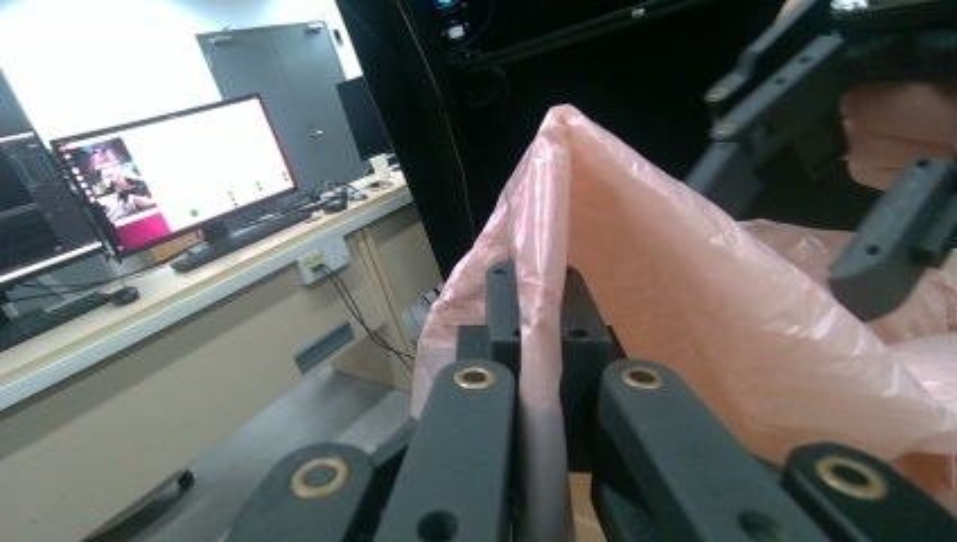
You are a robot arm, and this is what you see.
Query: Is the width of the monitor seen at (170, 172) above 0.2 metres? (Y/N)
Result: Y
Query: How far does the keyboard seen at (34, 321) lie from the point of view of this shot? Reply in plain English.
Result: Close to 1.24 metres.
